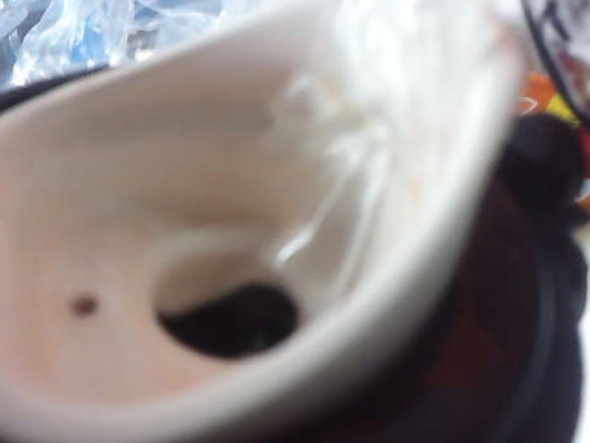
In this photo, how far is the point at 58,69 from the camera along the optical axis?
233 mm

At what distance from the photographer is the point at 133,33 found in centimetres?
23.2

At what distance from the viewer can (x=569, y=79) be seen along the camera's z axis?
79mm

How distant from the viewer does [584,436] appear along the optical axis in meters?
0.222

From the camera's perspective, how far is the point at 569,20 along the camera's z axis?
8.2 centimetres

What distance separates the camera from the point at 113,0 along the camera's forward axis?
226 millimetres

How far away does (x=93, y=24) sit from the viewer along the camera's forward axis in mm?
230

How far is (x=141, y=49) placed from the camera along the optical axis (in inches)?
9.27
